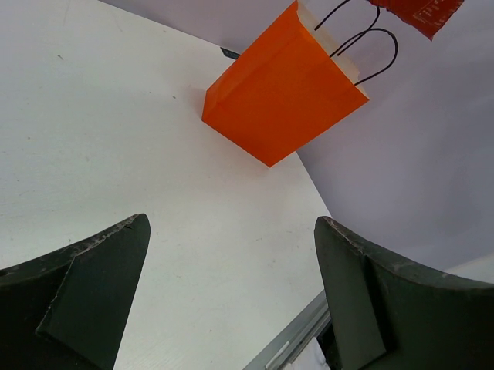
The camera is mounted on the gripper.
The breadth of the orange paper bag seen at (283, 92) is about 28 centimeters.
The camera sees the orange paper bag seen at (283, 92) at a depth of 57 centimeters.
